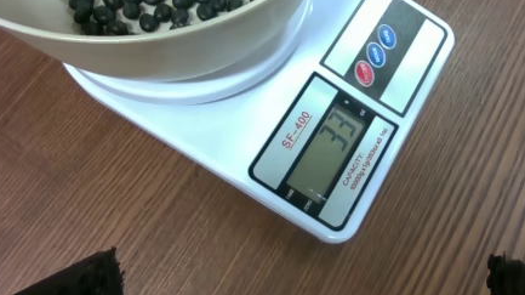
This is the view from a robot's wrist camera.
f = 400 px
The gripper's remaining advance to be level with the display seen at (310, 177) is 10.1 cm.
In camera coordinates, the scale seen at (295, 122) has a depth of 20.7 cm.
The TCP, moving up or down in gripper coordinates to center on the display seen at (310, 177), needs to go 3.5 cm down.
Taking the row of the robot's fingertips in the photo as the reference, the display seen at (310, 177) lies above it.
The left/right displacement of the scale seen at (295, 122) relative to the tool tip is 0.9 cm to the left.
